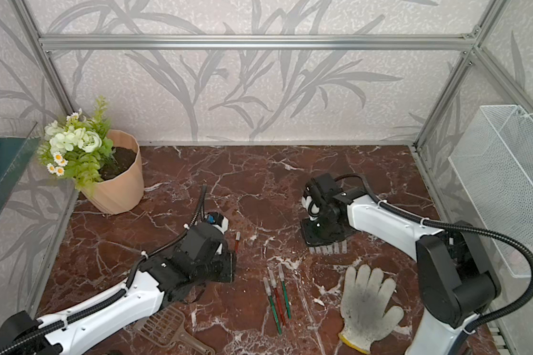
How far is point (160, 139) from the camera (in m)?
1.264
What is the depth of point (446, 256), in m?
0.496
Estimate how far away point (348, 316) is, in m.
0.854
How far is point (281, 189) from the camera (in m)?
1.111
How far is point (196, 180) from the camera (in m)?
1.133
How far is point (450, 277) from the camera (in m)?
0.492
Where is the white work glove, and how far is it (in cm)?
(367, 319), 84.9 cm
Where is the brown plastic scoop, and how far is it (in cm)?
(165, 326), 84.4 cm
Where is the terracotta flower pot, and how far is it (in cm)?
(121, 187), 91.6 cm
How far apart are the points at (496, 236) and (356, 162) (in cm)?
72.4
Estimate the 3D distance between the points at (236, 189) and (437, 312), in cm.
68.9
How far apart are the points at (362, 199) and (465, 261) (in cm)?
19.5
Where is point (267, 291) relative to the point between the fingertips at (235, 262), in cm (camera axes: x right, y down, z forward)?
8.1, 8.7, 5.7
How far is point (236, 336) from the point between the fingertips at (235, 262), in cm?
17.3
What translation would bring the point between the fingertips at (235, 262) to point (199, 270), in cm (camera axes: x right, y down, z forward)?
-6.8, -2.6, -16.3
